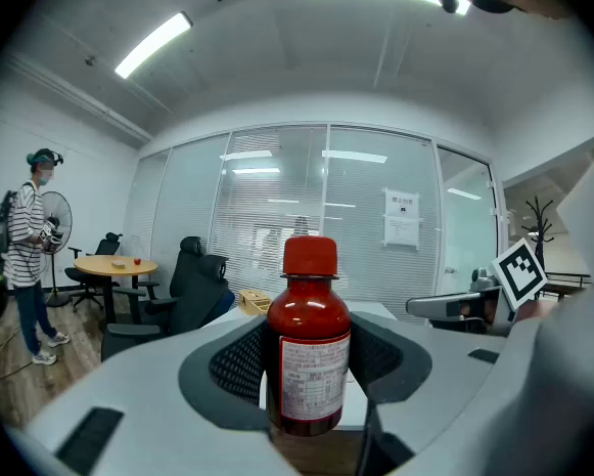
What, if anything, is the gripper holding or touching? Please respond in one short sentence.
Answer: The gripper is holding a red bottle with a red cap and a white label.
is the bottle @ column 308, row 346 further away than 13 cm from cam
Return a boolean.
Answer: False
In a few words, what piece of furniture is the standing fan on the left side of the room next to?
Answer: A round wooden table
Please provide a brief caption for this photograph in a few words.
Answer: Gripper view of an office room
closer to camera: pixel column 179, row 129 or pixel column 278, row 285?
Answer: The closer one is pixel column 278, row 285.
